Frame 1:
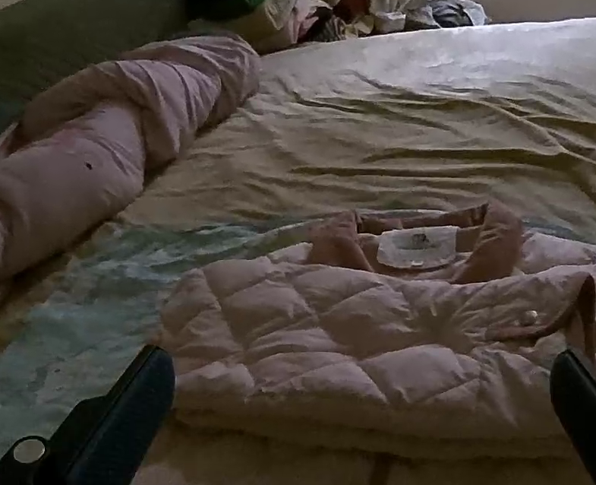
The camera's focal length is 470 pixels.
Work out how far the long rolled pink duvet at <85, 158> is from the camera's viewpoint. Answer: About 0.833 metres.
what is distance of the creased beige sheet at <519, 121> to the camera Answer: It's about 0.705 metres away.
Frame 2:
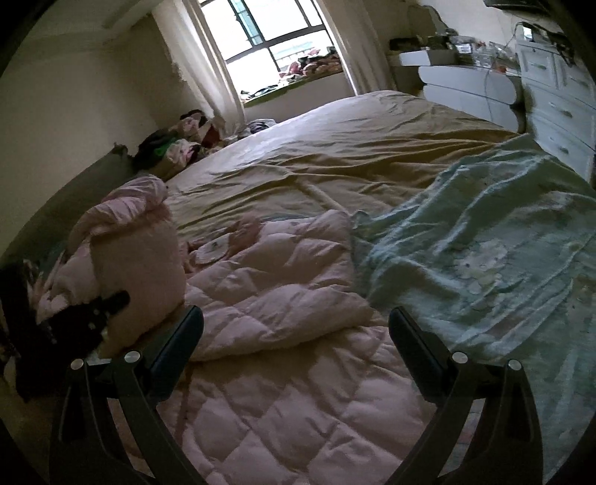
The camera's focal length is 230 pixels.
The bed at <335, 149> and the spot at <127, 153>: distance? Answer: Straight line: 2.226 metres.
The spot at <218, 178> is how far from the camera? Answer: Approximately 0.931 metres.
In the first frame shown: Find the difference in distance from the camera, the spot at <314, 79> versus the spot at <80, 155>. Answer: About 0.461 metres.
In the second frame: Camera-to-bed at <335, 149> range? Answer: 0.627 metres, roughly.
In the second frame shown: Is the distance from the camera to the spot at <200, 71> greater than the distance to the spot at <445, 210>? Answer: Yes
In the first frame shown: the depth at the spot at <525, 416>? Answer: Estimated at 0.255 metres.
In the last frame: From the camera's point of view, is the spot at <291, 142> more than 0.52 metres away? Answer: Yes
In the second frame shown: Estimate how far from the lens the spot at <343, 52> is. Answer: Somewhere near 1.679 metres.
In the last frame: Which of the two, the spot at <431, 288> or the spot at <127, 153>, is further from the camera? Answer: I think the spot at <127, 153>.
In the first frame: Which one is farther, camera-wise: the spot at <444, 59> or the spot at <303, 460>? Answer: That would be the spot at <444, 59>.
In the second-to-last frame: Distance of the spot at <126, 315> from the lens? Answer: That's 0.625 metres.
